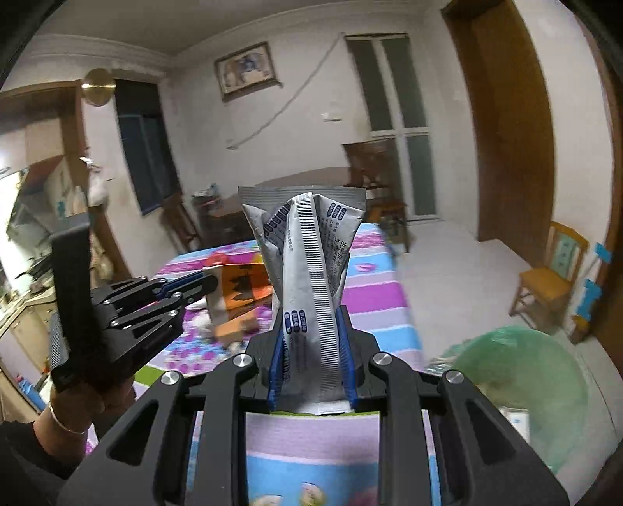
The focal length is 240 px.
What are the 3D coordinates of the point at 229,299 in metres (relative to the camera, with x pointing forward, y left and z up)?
(0.219, 0.081, -0.041)

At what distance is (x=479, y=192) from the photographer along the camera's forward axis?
1597 mm

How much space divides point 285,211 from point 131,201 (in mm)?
1962

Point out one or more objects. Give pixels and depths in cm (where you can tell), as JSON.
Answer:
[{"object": "crumpled silver pouch", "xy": [312, 265], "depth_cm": 11.3}, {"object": "green bin", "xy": [545, 374]}]

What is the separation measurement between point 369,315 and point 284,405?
30.6cm

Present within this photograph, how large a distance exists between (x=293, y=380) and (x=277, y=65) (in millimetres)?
2584

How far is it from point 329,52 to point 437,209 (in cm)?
200.9

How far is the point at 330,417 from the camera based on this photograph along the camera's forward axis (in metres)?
0.233

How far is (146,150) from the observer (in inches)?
67.54

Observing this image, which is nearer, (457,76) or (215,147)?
(457,76)

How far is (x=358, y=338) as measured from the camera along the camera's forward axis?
0.095 m

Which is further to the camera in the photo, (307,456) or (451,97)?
(451,97)

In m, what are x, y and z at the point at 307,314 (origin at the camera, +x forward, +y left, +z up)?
(0.105, 0.003, -0.025)

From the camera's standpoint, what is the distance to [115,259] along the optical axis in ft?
4.176

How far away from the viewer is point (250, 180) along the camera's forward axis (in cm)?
236.2

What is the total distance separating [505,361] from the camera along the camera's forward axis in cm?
25.5

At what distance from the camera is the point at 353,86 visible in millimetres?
1841

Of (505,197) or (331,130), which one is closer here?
(505,197)
